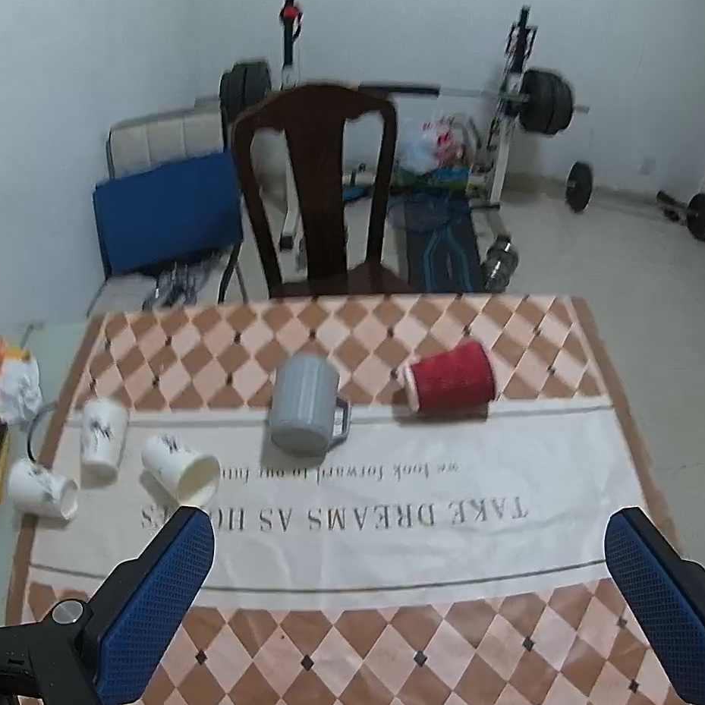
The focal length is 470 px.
- If the red ribbed paper cup is nudged a bit to the left in the camera view, does the horizontal gap between it and the grey mug shrink?
- Yes.
- Asked which side of the red ribbed paper cup the grey mug is on, which answer would be the truth, left or right?
- Left.
